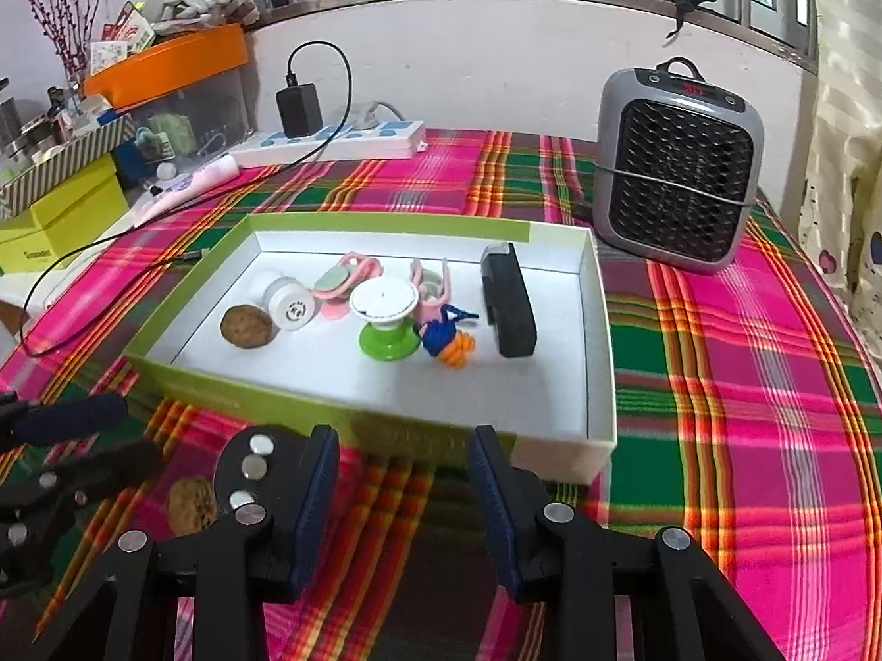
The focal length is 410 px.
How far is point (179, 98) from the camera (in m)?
0.449
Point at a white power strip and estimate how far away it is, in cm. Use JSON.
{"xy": [389, 141], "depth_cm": 40.5}
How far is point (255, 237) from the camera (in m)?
0.290
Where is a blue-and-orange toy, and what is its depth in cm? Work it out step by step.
Pixel: (447, 342)
Opposite edges: (433, 357), (459, 310)
Apparent size = sqrt((459 - 433)^2 + (357 - 310)^2) = 54 px
Physical size ≈ 2.7 cm
Depth = focal length * physical size / apparent size = 410 * 2.7 / 54 = 20.5 cm
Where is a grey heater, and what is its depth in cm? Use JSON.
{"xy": [682, 144], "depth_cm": 18.0}
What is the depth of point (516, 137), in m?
0.447
